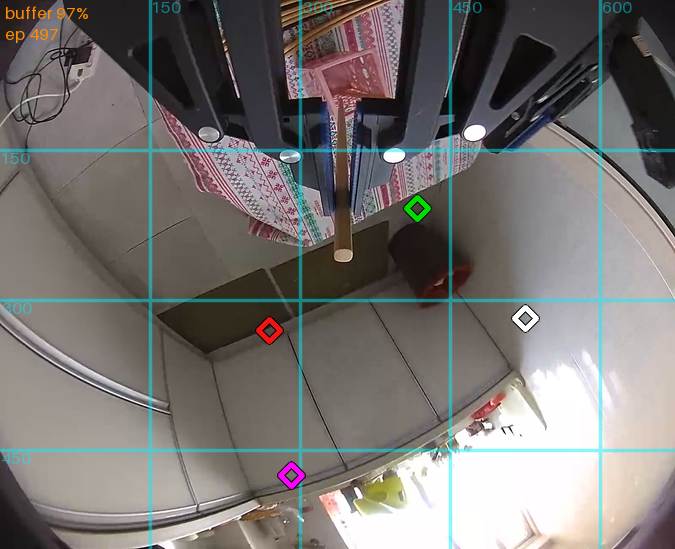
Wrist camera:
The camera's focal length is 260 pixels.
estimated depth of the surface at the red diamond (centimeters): 115.4
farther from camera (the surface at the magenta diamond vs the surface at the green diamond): surface at the green diamond
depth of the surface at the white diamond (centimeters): 75.5
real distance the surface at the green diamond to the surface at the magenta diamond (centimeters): 118.2
